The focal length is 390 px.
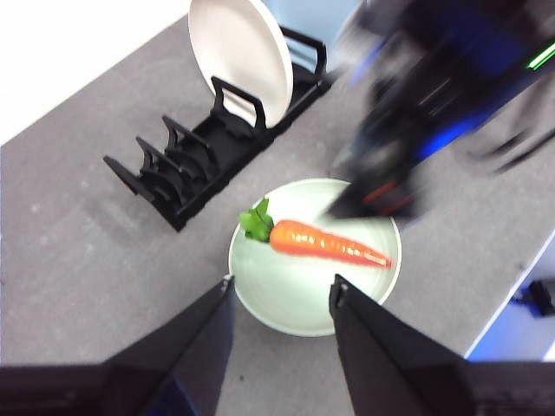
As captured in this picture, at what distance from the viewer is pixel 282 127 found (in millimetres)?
598

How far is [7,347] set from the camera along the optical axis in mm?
494

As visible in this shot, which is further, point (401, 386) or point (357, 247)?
point (357, 247)

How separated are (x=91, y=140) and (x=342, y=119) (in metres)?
0.427

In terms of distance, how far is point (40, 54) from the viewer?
690 mm

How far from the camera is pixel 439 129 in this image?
0.254 meters

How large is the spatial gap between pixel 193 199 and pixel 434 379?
49.7cm

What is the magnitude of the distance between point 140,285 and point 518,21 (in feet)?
1.547

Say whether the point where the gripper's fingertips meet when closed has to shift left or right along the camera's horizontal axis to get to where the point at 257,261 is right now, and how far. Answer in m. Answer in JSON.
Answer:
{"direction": "left", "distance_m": 0.032}

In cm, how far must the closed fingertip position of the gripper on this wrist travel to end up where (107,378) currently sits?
8.1

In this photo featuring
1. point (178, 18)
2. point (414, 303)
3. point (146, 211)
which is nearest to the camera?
point (414, 303)

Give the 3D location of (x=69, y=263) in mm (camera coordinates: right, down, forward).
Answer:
(-295, 76, 545)

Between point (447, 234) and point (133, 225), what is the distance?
1.367 ft

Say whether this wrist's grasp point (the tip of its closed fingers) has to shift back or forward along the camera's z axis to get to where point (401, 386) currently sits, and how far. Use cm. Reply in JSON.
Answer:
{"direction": "back", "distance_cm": 5.7}

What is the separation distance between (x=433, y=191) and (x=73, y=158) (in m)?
0.570

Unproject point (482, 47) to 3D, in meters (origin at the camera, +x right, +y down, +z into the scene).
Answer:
(0.109, -0.089, 0.217)

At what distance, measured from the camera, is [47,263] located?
0.553m

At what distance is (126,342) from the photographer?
46.8 centimetres

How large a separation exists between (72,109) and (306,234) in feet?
1.796

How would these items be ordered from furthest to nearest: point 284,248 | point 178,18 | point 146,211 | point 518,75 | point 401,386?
1. point 178,18
2. point 146,211
3. point 284,248
4. point 518,75
5. point 401,386

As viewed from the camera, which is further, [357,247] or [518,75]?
[357,247]

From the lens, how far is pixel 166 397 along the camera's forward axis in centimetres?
7.4

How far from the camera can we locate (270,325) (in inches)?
16.91

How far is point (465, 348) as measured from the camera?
1.300ft

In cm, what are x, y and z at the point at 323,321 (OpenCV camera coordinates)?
(4.3, 12.5, 43.7)

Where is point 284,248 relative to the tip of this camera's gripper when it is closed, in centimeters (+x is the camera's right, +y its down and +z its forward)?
(0.1, 2.1, 34.2)
